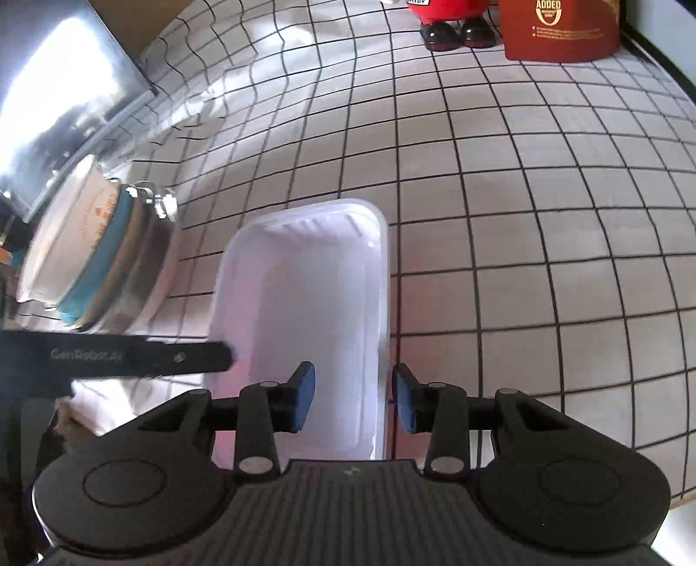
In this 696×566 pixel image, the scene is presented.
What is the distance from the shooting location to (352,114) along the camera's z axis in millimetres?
286

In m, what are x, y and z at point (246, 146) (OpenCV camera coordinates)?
(-0.117, -0.164, 0.326)

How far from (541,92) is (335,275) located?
26.0 cm

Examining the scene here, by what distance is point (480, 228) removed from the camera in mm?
200

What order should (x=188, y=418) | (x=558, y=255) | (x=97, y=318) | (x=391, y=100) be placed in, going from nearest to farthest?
1. (x=188, y=418)
2. (x=558, y=255)
3. (x=97, y=318)
4. (x=391, y=100)

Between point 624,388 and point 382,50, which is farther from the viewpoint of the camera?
point 382,50

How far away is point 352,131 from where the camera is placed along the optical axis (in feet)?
0.904

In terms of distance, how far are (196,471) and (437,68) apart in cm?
37.4

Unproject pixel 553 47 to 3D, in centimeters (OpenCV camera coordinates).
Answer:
(20.7, -25.3, 21.5)

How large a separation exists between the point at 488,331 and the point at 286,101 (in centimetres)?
33.7

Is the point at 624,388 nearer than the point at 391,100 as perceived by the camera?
Yes

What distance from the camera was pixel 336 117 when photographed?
29.1cm

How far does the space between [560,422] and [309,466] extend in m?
0.062

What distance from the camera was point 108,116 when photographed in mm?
339

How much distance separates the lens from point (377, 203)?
23.5cm

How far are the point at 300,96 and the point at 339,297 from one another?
290mm

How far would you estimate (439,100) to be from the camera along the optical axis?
10.08 inches

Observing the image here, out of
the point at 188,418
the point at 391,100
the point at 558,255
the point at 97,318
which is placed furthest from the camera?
the point at 391,100

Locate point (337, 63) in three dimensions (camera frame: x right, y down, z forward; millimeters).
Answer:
(-18, -293, 344)

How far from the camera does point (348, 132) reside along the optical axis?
276 millimetres

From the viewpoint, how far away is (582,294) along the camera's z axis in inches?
6.39

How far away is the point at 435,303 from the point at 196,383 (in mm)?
193
